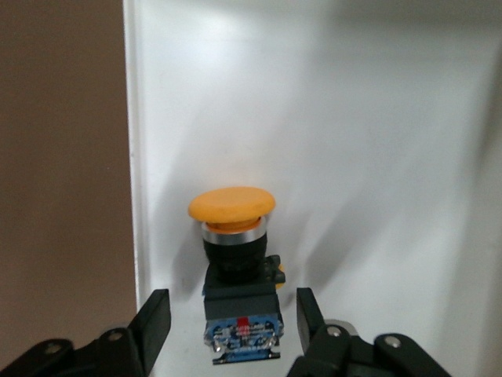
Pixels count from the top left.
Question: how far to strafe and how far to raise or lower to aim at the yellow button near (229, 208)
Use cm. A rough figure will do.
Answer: 0 to the left, then 5 up

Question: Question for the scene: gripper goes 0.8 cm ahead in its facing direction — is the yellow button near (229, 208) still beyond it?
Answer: yes

